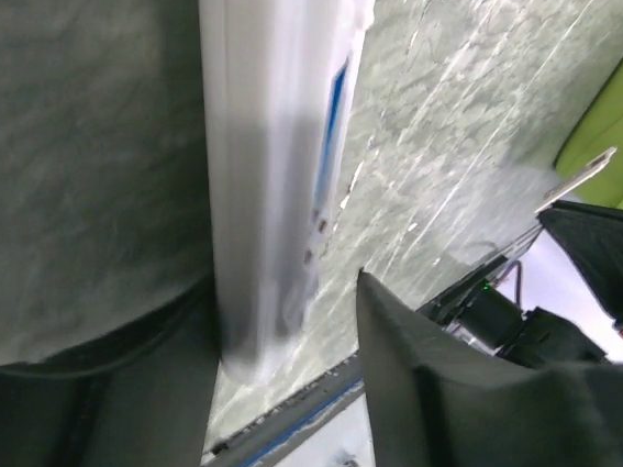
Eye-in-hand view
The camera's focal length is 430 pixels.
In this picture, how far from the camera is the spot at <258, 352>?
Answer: The spot at <258, 352> sits about 5.0 in away.
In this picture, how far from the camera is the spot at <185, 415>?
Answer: The spot at <185, 415> sits about 3.7 in away.
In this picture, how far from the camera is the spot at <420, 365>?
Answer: The spot at <420, 365> sits about 2.9 in away.
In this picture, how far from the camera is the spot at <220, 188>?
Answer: The spot at <220, 188> sits about 3.5 in away.
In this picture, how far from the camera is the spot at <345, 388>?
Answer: The spot at <345, 388> sits about 15.3 in away.
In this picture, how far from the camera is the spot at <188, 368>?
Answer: The spot at <188, 368> sits about 3.8 in away.
